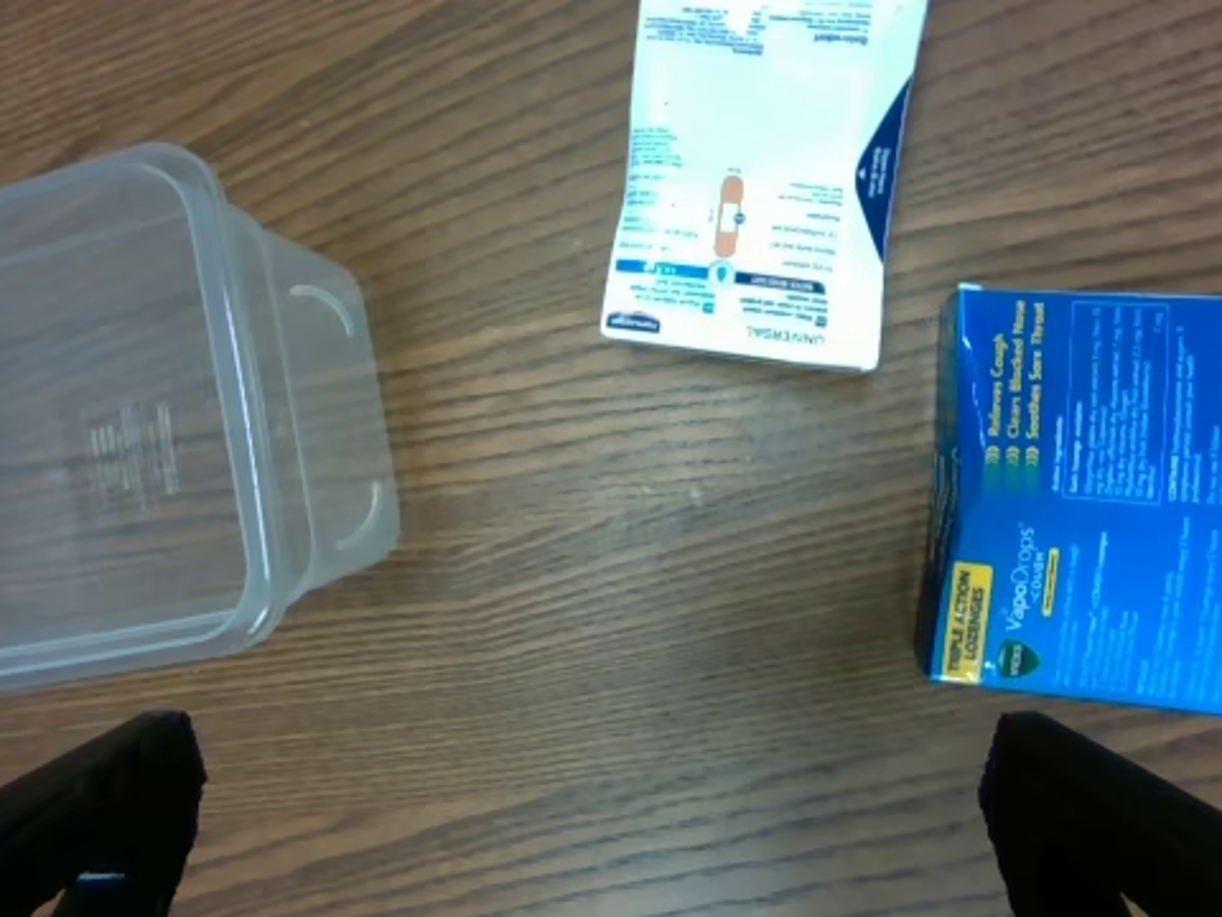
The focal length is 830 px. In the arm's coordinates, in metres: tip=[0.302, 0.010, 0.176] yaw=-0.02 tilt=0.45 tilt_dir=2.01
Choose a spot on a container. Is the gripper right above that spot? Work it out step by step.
Container: pixel (82, 449)
Spot straight below the gripper: (701, 545)
Gap right in the picture: about -0.251 m
Gap up in the picture: about 0.030 m
Picture right, in the arm's axes = (cos(yaw), sin(yaw)) = (cos(-0.02), sin(-0.02)) = (1.000, -0.020)
Picture up, in the arm's axes = (-sin(yaw), cos(yaw)) = (0.020, 1.000)
Move = gap right * picture right + gap up * picture up = -0.251 * (1.000, -0.020) + 0.030 * (0.020, 1.000) = (-0.250, 0.035) m
New position = tip + move = (0.302, 0.010) + (-0.250, 0.035) = (0.052, 0.045) m
Distance to move = sqrt((-0.250)^2 + 0.035^2) = 0.252 m
Lined up (within 0.02 m)? 0.252 >= 0.02, so no
